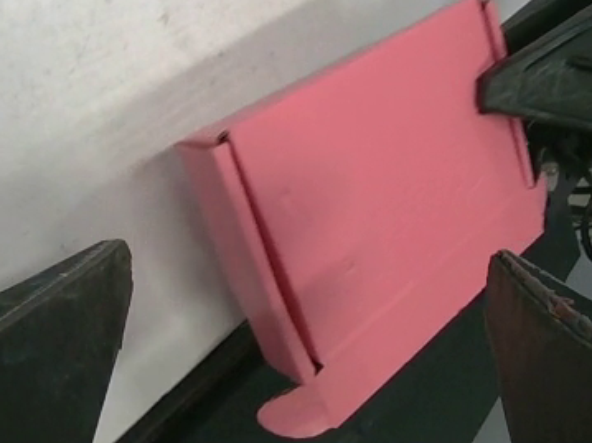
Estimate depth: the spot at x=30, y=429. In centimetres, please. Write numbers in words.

Eleven centimetres

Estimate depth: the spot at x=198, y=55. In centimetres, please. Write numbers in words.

Twenty-two centimetres

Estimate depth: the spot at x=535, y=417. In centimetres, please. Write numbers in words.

Eleven centimetres

